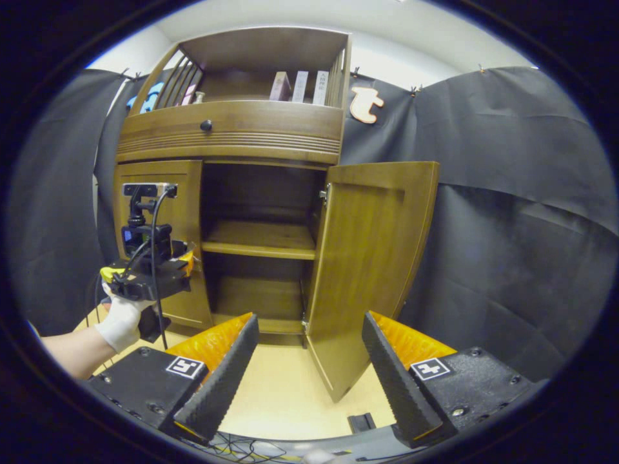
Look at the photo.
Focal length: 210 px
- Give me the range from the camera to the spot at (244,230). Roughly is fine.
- In this image, the depth of the spot at (244,230) is roughly 20 in.
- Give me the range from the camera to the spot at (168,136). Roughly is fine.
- In this image, the depth of the spot at (168,136) is roughly 11 in.
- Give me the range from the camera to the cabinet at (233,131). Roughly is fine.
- In this image, the depth of the cabinet at (233,131) is roughly 12 in.
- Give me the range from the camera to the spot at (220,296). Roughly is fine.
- In this image, the depth of the spot at (220,296) is roughly 21 in.
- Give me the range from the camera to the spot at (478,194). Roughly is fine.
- In this image, the depth of the spot at (478,194) is roughly 26 in.
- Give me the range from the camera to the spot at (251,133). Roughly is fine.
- In this image, the depth of the spot at (251,133) is roughly 12 in.
